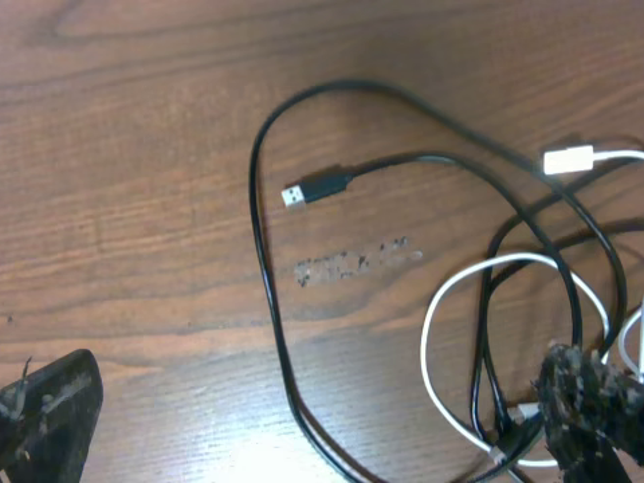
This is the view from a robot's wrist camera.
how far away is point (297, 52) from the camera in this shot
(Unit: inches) 11.4 in
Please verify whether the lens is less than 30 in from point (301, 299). yes
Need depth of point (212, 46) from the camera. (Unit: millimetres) 294 mm
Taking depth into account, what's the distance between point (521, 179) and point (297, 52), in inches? 6.6 in
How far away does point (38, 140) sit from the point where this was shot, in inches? 11.8 in
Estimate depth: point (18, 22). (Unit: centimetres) 30.5 cm
